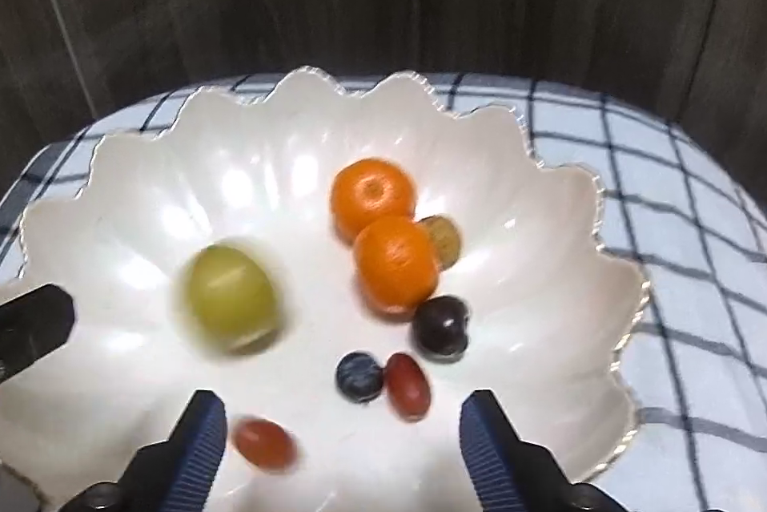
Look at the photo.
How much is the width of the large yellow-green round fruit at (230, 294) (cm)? Something like 3.7 centimetres.
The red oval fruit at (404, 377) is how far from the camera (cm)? The camera is 20.0 centimetres from the red oval fruit at (404, 377).
